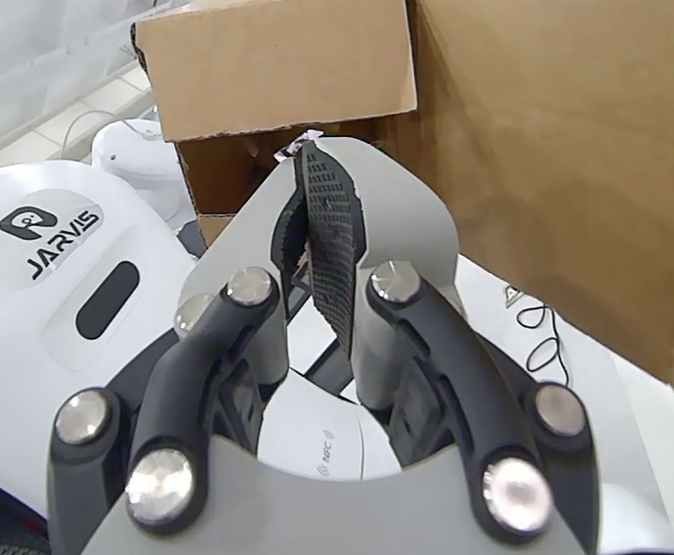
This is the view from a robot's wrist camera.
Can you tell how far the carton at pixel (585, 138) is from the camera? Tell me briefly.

I'd say 9.9 centimeters.

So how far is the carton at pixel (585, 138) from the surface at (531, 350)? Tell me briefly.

Looks like 183.2 centimeters.

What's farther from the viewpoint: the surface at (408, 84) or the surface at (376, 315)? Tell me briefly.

I'd go with the surface at (408, 84).

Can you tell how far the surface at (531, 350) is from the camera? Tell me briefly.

Maybe 178.9 centimeters.

